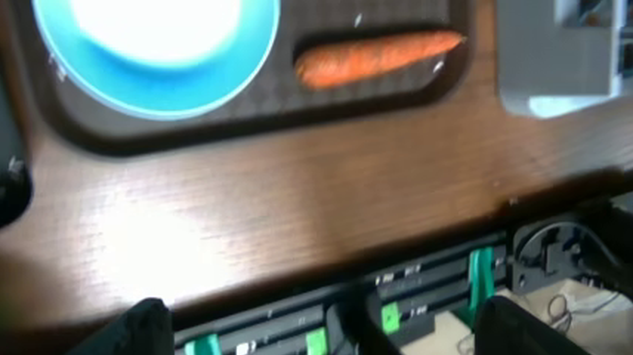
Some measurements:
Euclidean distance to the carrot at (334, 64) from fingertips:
23 cm
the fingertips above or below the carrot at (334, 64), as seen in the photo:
Below
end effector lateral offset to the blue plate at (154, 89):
Left by 10 cm
